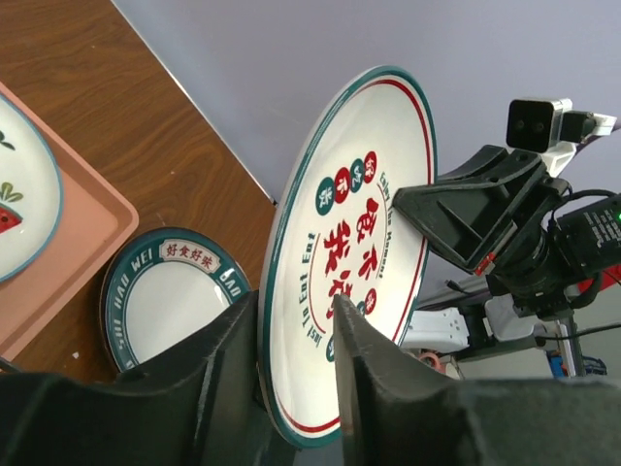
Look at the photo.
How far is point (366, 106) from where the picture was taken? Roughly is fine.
18 cm

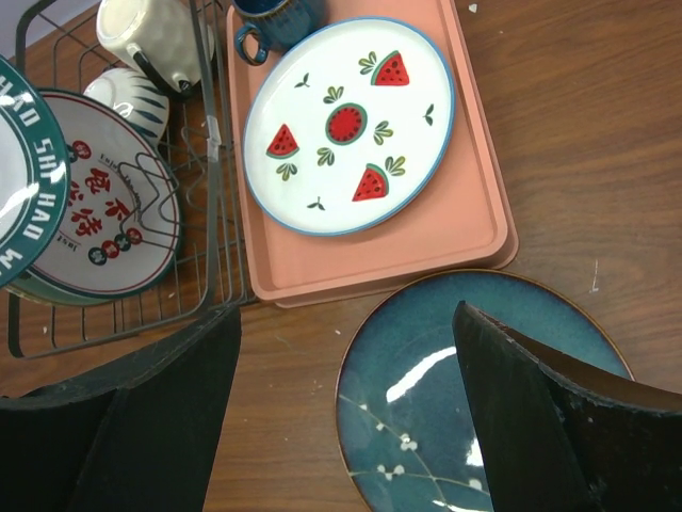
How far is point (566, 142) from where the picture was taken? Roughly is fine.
33 cm

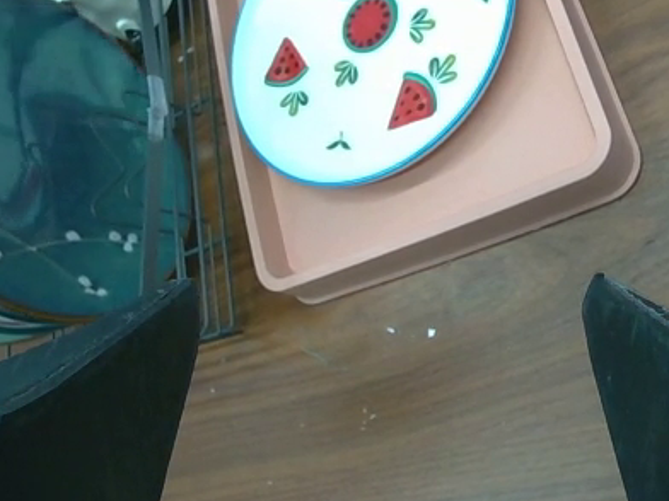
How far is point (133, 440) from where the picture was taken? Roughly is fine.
12 cm

